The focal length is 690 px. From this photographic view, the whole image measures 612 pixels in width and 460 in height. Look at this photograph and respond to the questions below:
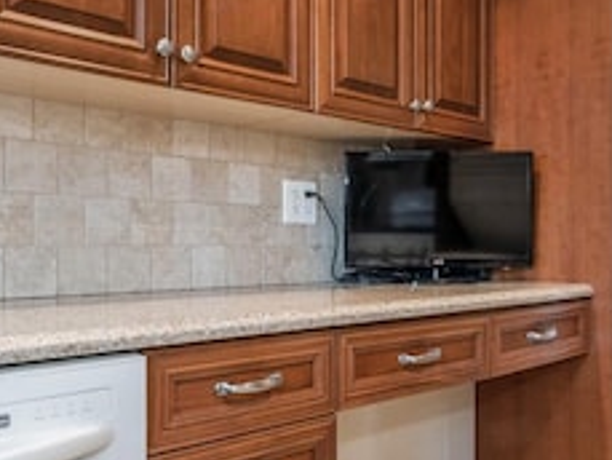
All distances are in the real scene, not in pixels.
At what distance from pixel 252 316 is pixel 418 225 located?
956 millimetres

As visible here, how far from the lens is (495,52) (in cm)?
213

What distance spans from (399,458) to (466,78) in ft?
3.75

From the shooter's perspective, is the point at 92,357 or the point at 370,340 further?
the point at 370,340

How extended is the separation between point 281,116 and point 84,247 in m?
0.57

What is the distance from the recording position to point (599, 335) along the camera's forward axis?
191 cm

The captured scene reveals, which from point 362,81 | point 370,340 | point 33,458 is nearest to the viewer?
point 33,458

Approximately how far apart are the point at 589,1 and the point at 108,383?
1667mm

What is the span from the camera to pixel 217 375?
1.08m

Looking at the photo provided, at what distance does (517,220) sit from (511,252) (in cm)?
10

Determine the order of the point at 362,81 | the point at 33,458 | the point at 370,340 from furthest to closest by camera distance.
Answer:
the point at 362,81
the point at 370,340
the point at 33,458

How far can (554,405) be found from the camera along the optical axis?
202 centimetres

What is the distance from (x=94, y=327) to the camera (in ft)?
3.30

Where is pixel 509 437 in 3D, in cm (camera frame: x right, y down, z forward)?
(64, 65, 215)

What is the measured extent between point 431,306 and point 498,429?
951mm

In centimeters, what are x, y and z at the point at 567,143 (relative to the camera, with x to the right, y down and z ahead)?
(76, -25, 198)

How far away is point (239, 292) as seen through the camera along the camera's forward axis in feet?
5.67

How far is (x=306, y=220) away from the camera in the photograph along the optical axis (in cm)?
200

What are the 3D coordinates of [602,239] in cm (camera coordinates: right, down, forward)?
(83, 3, 191)

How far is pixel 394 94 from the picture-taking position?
6.01 feet

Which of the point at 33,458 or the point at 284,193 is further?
the point at 284,193

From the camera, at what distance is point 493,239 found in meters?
2.03
